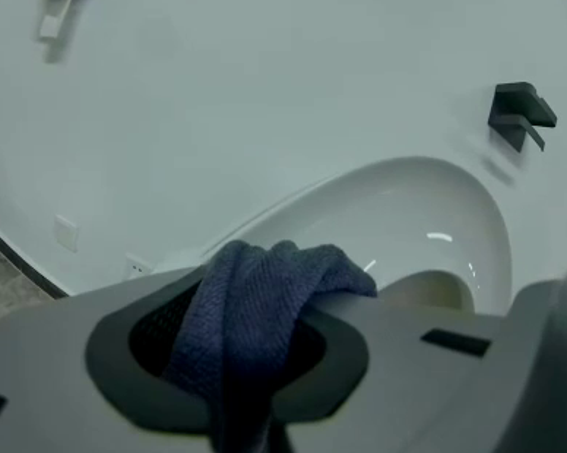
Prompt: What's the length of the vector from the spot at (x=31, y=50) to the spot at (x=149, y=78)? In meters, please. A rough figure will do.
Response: 0.43 m

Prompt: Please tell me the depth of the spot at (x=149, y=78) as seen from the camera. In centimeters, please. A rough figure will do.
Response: 31 cm

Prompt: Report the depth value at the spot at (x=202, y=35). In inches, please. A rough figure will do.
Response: 11 in

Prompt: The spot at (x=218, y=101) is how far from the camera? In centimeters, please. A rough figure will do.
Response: 35 cm

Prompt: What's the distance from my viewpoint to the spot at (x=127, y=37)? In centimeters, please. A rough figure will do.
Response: 26 cm

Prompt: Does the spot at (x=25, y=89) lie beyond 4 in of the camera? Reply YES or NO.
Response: YES

